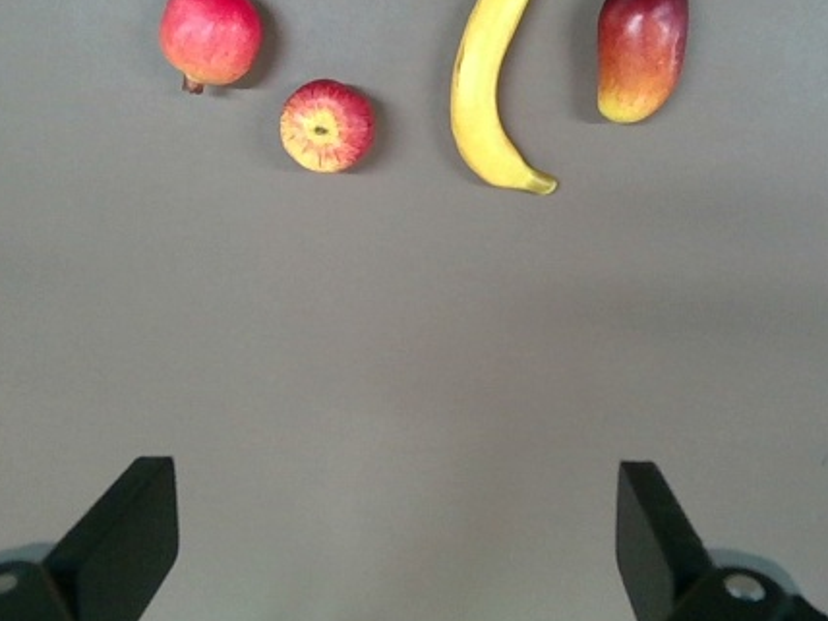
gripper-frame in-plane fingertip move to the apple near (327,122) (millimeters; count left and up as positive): 78, 98
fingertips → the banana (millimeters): 445
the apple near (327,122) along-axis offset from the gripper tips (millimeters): 413
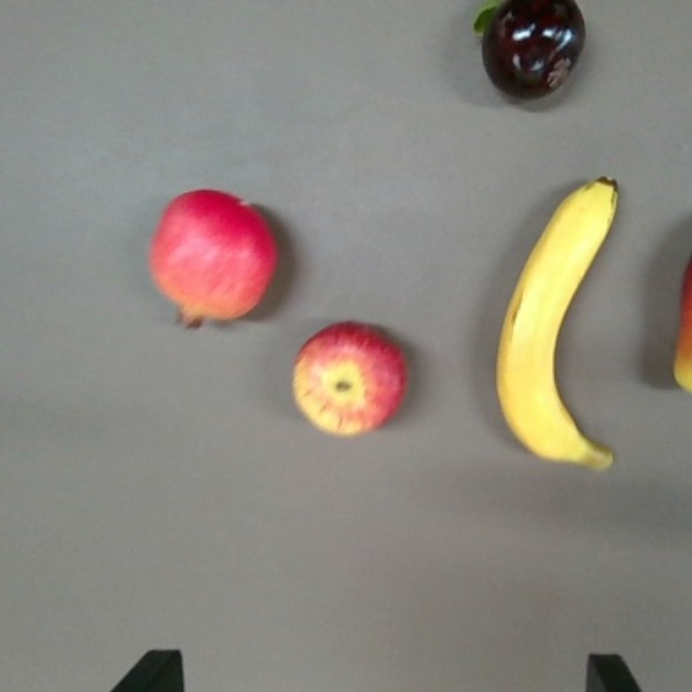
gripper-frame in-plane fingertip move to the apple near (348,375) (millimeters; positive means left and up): 39, 74
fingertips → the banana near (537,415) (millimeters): 308
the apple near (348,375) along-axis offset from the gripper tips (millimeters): 267
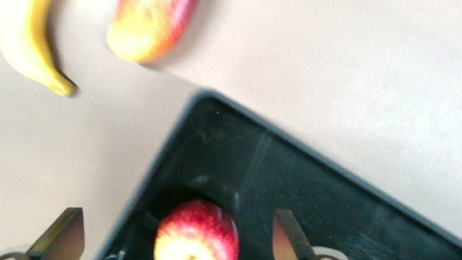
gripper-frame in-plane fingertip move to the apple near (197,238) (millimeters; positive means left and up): -9, -56
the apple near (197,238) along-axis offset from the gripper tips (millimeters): 94
